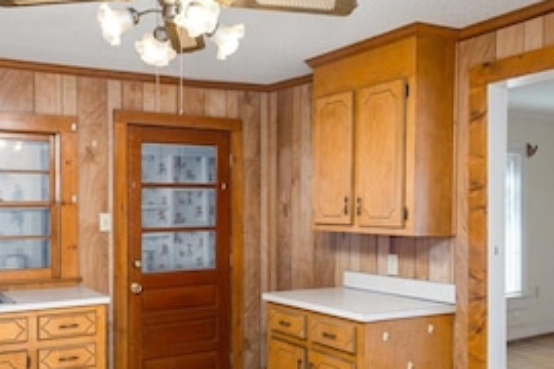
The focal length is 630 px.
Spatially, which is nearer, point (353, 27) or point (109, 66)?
point (353, 27)

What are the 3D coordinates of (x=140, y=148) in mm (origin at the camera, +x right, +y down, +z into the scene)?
(-976, -249, 4402)

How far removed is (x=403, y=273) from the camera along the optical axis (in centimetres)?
375

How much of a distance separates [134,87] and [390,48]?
6.11 feet

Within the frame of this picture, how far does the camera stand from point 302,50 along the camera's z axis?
379cm

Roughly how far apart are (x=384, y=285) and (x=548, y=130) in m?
4.14

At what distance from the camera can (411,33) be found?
330cm

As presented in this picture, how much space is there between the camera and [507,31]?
10.5 ft

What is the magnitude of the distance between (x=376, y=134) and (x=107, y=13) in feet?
6.49

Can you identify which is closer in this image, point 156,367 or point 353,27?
point 353,27

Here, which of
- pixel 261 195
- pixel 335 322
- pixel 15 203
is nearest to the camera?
pixel 335 322

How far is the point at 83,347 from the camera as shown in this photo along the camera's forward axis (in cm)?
350

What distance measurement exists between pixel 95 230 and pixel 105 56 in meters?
1.17

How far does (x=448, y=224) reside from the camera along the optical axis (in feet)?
11.1

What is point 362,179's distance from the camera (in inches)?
142

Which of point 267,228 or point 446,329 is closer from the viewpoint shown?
point 446,329

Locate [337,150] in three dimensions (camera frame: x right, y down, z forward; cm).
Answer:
(35, -20, 379)

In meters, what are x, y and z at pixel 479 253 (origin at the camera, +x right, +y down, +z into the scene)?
(1.02, 0.36, 3.25)

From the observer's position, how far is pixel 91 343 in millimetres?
3531

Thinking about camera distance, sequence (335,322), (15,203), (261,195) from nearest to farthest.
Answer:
(335,322)
(15,203)
(261,195)

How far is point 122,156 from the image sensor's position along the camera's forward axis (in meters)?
4.28

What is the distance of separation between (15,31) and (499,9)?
245 centimetres

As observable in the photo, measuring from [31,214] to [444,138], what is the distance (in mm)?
2633
